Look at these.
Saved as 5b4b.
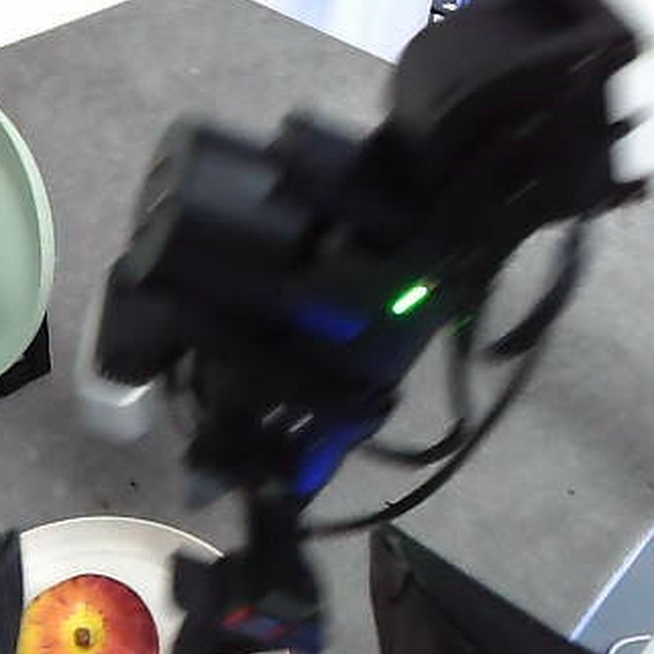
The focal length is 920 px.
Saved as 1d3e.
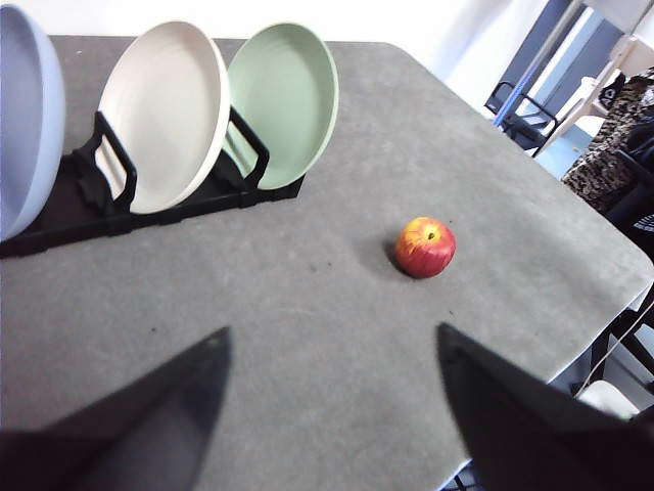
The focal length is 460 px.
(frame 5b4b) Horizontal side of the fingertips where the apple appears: left
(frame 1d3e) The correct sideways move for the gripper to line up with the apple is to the right.
